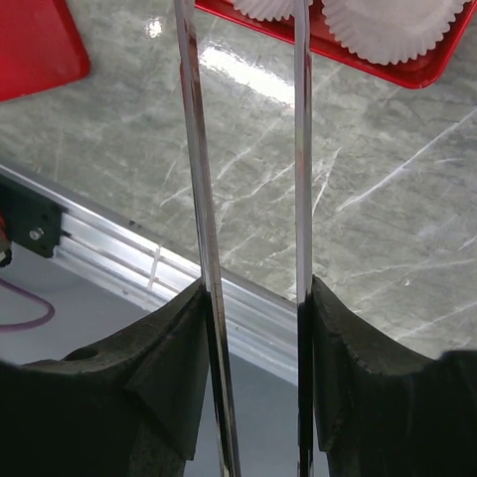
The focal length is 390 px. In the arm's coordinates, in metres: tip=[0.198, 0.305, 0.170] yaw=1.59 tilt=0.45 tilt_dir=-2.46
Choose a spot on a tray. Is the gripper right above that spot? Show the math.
Tray: pixel (417, 74)
Where the gripper would land: (330, 157)
Error right in the picture ≈ 0.048 m
Error up in the picture ≈ 0.063 m
Picture right, in the arm's axes = (cos(yaw), sin(yaw)) = (cos(1.59), sin(1.59)) = (-0.019, 1.000)
Picture up, in the arm's axes = (-sin(yaw), cos(yaw)) = (-1.000, -0.019)
Move = error right × picture right + error up × picture up = 0.048 × (-0.019, 1.000) + 0.063 × (-1.000, -0.019) = (-0.064, 0.047) m
Goal = tip + move = (0.198, 0.305) + (-0.064, 0.047) = (0.134, 0.352) m
Distance to move = √((-0.064)² + 0.047²) = 0.079 m
Lined up (within 0.02 m)? 0.079 ≥ 0.02, so no
